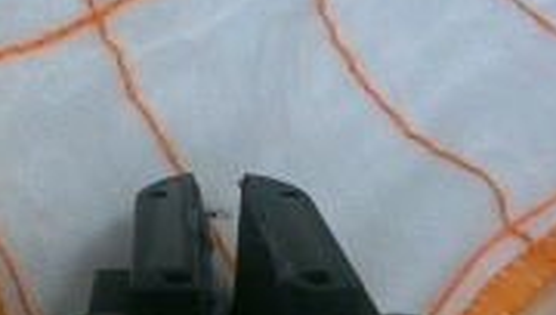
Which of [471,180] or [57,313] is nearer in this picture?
[57,313]

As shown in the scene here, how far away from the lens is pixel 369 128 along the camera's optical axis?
5.00 inches

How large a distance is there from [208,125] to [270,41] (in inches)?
1.06

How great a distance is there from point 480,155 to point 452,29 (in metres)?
0.039

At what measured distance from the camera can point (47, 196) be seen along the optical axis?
9.9 cm

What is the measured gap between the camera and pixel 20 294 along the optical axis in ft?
0.306

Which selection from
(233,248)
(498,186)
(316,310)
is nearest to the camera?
(316,310)

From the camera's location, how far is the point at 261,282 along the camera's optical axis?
0.266ft

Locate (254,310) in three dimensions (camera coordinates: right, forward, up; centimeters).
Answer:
(-0.3, 8.3, -1.9)

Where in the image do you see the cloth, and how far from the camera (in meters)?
(366, 13), 0.149 meters

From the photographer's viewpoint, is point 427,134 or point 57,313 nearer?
point 57,313

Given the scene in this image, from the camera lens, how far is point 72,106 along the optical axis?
0.368ft

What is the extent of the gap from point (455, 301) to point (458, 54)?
62mm

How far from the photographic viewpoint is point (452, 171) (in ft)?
0.403

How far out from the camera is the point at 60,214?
0.098 m

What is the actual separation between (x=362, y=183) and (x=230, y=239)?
0.090 feet

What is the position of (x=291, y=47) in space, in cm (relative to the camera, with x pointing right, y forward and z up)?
(0.2, 13.6, 2.1)

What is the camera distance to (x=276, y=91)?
0.417 feet
